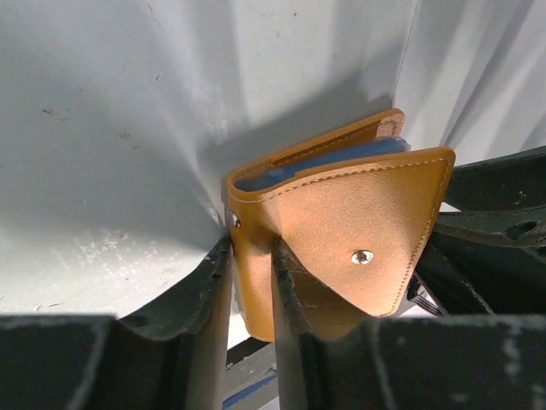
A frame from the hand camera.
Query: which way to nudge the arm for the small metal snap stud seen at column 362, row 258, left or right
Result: Right.
